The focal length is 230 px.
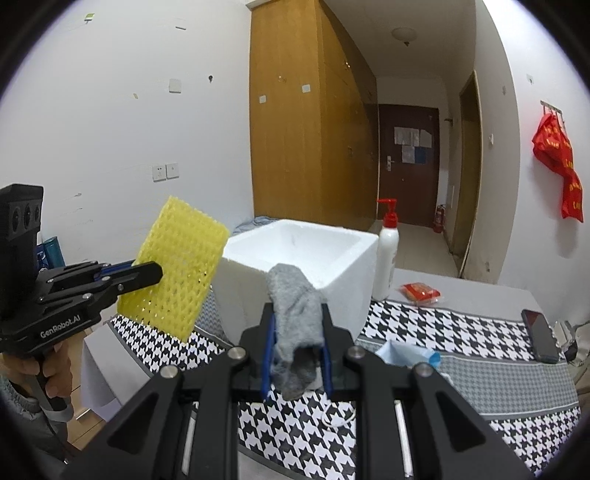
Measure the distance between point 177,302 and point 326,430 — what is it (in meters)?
0.21

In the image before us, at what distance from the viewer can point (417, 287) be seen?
42.3cm

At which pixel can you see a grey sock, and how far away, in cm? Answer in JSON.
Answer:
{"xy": [297, 317], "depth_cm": 9.8}

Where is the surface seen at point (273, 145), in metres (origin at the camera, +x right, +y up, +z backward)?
(-0.162, 0.767, -1.511)

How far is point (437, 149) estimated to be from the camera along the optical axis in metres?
2.83

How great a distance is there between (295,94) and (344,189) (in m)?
0.94

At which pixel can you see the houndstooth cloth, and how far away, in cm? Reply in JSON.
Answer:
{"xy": [461, 328], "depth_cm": 31.5}

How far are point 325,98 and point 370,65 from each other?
2.21 metres

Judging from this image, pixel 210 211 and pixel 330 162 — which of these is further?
pixel 330 162

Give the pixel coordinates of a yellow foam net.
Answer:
(180, 266)

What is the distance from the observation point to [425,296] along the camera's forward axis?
0.39 meters

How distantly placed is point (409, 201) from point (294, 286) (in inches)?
153.14

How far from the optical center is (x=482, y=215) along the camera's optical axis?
136.2 cm

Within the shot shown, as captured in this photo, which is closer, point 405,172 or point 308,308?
point 308,308

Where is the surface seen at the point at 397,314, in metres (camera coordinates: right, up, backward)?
(0.192, -0.118, -0.385)

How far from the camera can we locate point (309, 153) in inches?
55.32

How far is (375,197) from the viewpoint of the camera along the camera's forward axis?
11.404 feet

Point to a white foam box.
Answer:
(295, 258)

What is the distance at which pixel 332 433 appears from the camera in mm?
191

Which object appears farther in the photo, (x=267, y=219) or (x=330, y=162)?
(x=267, y=219)

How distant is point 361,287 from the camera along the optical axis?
28.0cm

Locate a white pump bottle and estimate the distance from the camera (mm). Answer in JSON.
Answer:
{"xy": [387, 254], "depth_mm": 389}
